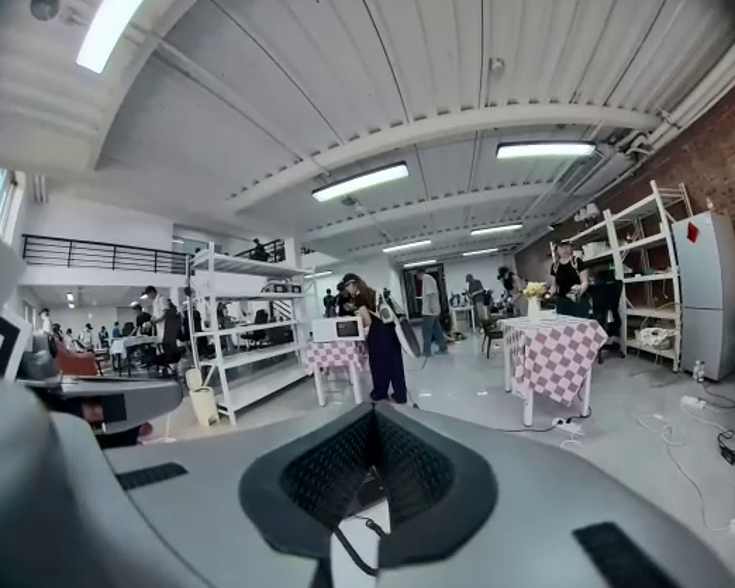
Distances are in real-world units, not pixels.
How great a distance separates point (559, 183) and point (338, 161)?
3841 millimetres

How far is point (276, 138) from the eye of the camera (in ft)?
6.09

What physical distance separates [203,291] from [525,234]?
6434 millimetres

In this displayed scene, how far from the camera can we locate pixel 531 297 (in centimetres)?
138.0

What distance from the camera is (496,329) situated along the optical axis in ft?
10.93

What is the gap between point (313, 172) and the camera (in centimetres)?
224.6

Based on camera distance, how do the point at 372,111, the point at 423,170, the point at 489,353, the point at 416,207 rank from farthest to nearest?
1. the point at 416,207
2. the point at 489,353
3. the point at 423,170
4. the point at 372,111

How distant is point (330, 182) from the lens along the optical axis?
112.41 inches

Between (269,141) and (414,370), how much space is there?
3567 millimetres

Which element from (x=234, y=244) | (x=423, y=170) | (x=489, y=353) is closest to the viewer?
(x=423, y=170)

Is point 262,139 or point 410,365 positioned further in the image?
point 410,365

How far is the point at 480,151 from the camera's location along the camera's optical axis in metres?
2.32

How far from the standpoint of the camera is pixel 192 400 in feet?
5.98

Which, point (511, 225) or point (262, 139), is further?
point (511, 225)

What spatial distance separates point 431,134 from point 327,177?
154.3 centimetres

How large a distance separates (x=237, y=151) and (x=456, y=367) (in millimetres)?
4034

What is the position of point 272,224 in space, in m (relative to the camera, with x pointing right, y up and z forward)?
(-1.753, 1.291, 3.675)

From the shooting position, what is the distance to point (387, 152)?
2.35 metres

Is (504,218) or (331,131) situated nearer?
(331,131)

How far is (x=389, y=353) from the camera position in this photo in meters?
2.10

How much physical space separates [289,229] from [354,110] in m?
2.86

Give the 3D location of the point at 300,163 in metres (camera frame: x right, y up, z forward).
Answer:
(-0.799, 1.547, 2.268)

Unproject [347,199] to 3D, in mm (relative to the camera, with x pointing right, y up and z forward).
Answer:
(-278, 1272, 2717)
